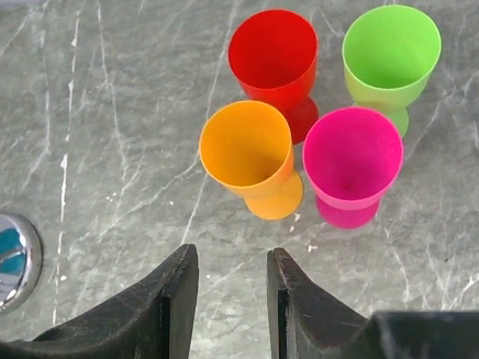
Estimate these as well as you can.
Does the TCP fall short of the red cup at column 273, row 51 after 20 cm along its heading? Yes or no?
Yes.
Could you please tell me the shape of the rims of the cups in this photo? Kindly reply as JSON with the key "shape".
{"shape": "round"}
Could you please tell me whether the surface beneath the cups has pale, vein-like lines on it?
Yes, the surface has pale, vein-like lines running across it.
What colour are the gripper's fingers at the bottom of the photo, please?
The gripper's fingers are black.
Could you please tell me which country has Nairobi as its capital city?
Kenya
